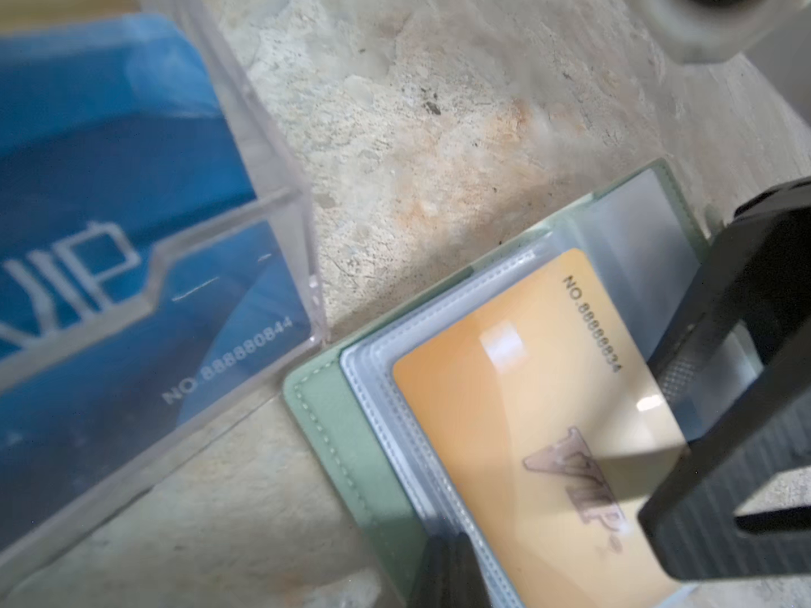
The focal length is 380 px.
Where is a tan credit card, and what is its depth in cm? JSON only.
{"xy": [532, 394], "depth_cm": 9.0}
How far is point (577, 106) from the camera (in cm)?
18.6
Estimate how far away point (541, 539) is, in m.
0.090
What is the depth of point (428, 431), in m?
0.090
